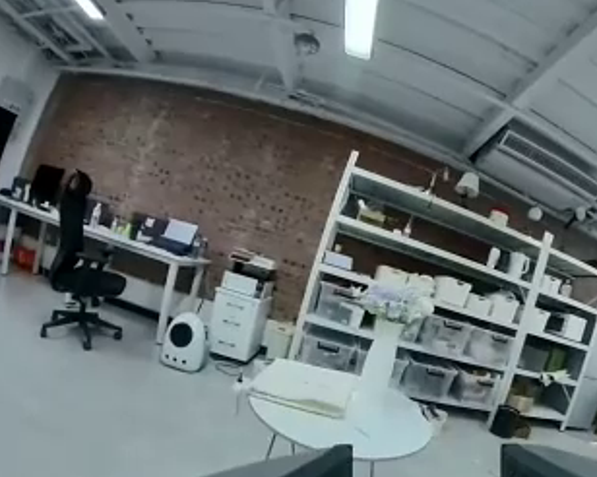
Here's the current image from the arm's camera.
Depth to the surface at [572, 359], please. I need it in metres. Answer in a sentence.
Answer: The surface at [572, 359] lies at roughly 1.95 meters from the camera.
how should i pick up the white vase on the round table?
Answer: grip it gently around the body and keep it upright so the flowers don't tip it over.
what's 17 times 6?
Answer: it's 102
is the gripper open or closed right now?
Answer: it's open, with a clear gap between the two dark fingers at the bottom.
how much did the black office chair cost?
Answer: i can't tell its price from a photo.
